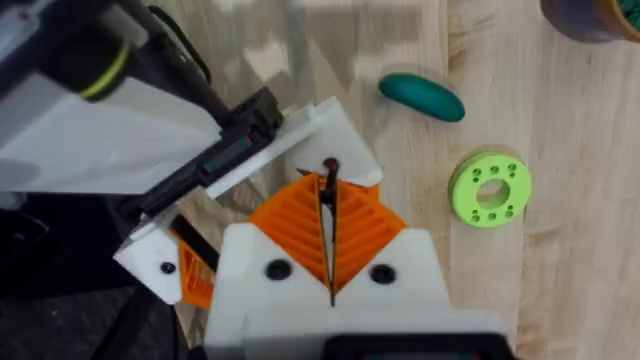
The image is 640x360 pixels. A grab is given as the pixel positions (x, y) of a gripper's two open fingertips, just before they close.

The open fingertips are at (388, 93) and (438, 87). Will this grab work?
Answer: No

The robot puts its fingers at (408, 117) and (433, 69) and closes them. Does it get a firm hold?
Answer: Yes

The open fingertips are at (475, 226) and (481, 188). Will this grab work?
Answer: Yes

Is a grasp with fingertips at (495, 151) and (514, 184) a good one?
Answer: No

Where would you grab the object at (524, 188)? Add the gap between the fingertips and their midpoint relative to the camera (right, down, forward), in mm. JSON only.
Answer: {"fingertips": [[488, 183], [522, 152]], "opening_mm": 49, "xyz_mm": [202, -7, 410]}

